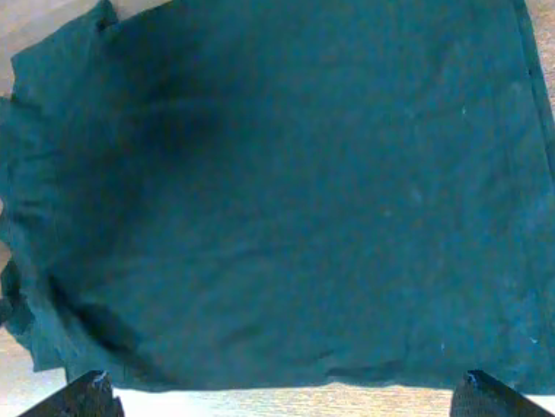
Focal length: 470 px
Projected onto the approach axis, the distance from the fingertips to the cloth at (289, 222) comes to 28.6 cm.
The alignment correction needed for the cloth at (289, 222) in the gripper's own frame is 0.3 cm right and 9.1 cm down.
